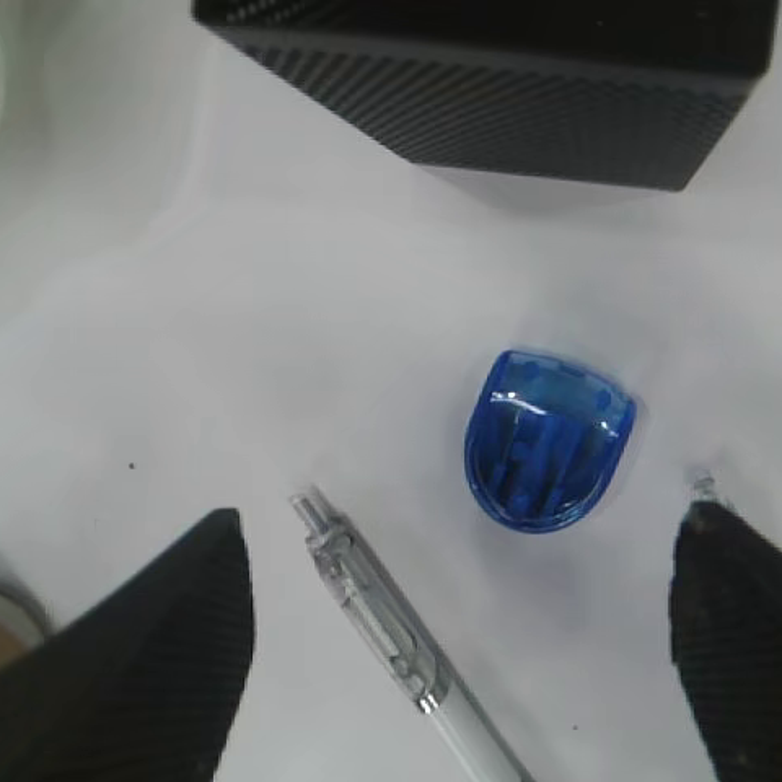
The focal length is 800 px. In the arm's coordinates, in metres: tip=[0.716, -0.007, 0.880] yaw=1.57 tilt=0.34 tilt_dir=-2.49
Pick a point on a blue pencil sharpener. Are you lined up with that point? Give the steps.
Blue pencil sharpener: pixel (549, 427)
Going straight down, the gripper lands at: (513, 422)
Gap right in the image ≈ 0.009 m
Gap up in the image ≈ -0.001 m
Image right, in the arm's axes = (cos(yaw), sin(yaw)) = (cos(1.57), sin(1.57)) = (0.001, 1.000)
Image up, in the arm's axes = (-sin(yaw), cos(yaw)) = (-1.000, 0.001)
Move = gap right · image right + gap up · image up = 0.009 · (0.001, 1.000) + (-0.001) · (-1.000, 0.001) = (0.001, 0.009) m
Target = tip + move = (0.716, -0.007) + (0.001, 0.009) = (0.717, 0.002) m
Length of the move = √(0.001² + 0.009²) = 0.009 m
Lined up (within 0.02 m)? 0.009 < 0.02, so yes
